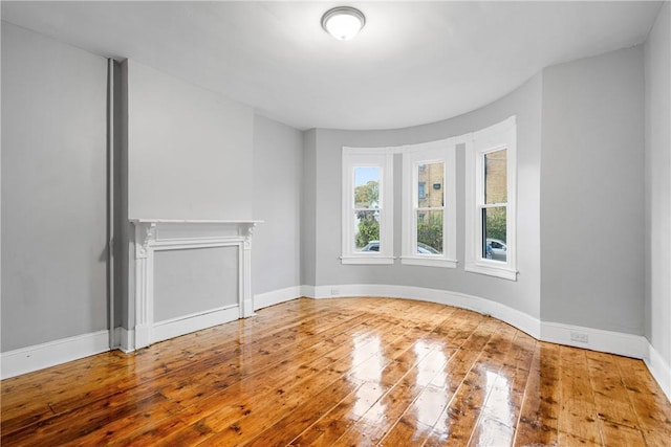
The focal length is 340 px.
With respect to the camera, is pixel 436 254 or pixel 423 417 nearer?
pixel 423 417

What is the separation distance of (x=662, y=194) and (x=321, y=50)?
10.0 feet

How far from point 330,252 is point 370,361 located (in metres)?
2.82

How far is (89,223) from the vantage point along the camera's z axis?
10.5ft

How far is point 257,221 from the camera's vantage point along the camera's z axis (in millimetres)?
4430

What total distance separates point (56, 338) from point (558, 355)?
4552 millimetres

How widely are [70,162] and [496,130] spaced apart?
477 centimetres

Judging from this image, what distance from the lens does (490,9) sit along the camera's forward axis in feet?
8.37

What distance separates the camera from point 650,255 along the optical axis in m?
2.92

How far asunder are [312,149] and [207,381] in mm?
4001

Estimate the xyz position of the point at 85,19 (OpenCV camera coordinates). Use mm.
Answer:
(-2008, -1642, 2703)

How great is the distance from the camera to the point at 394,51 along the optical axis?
3168mm

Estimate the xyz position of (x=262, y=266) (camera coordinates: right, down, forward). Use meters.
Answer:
(-1.09, 0.64, 5.03)

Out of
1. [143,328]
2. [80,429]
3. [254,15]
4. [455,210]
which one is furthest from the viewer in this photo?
[455,210]

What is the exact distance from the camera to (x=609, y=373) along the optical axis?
9.13ft

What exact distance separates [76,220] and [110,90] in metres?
1.31

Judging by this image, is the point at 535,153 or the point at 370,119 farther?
the point at 370,119

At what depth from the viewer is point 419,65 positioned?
344 centimetres

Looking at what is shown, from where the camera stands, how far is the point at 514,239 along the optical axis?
4090mm

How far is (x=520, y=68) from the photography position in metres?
3.51

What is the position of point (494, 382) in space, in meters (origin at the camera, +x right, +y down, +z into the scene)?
(1.22, 1.23, 2.60)

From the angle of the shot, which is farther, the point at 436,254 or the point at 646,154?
the point at 436,254

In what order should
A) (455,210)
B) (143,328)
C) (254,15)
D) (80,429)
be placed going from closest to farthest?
(80,429)
(254,15)
(143,328)
(455,210)
